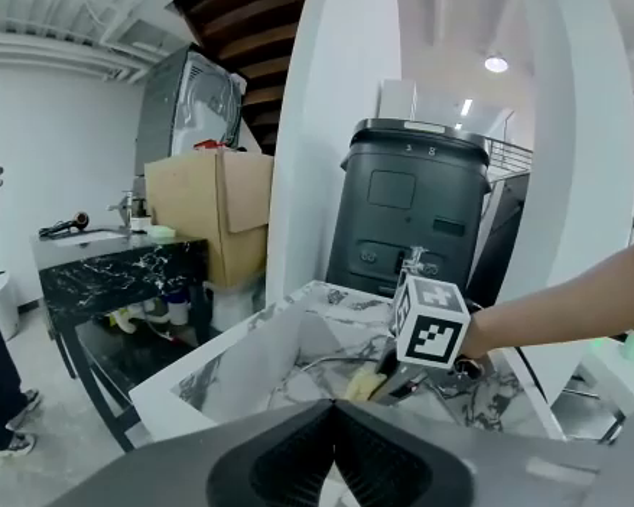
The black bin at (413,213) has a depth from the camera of 73.3 centimeters.
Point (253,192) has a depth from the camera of 77.6 centimeters.
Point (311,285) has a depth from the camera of 52.5 centimeters.
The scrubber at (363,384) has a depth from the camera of 27.8 centimeters.
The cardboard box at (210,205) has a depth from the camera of 69.5 centimeters.
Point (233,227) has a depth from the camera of 71.8 centimeters.
